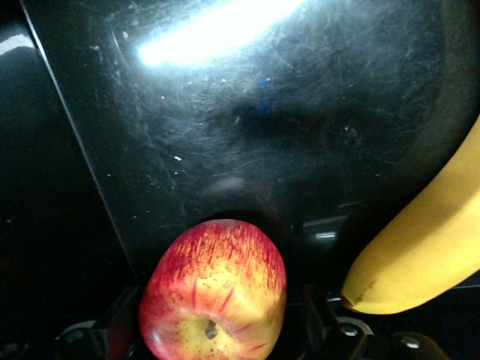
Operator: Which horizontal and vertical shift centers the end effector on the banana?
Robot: That's 9.6 cm to the right and 3.3 cm up.
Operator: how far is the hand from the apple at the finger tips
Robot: 4.9 cm, roughly.
